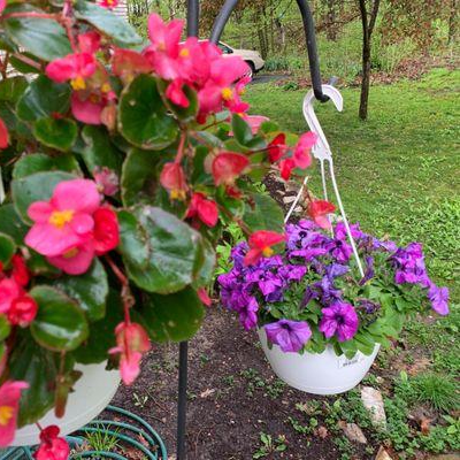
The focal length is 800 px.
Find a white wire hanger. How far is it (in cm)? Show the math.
Pixel: (323, 159)
Endpoints: (312, 90), (362, 276)
Size in the image = √((362 - 312)² + (276 - 90)²) = 193 px
Physical size ≈ 34.6 cm
Depth = focal length · physical size / size in the image = 800 · 34.6 / 193 = 143.4 cm
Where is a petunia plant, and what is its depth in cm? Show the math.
Pixel: (328, 286)
Endpoints: (217, 280), (447, 293)
Size in the image = √((447 - 217)² + (293 - 280)²) = 230 px
Physical size ≈ 48.1 cm
Depth = focal length · physical size / size in the image = 800 · 48.1 / 230 = 167.3 cm
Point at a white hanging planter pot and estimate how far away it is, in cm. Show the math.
Pixel: (317, 368)
Endpoints: (268, 361), (366, 374)
Size in the image = √((366 - 268)² + (374 - 361)²) = 99 px
Physical size ≈ 19.9 cm
Depth = focal length · physical size / size in the image = 800 · 19.9 / 99 = 160.8 cm
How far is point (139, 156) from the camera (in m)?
0.997
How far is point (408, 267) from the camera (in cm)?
170.1
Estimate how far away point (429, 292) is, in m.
1.709
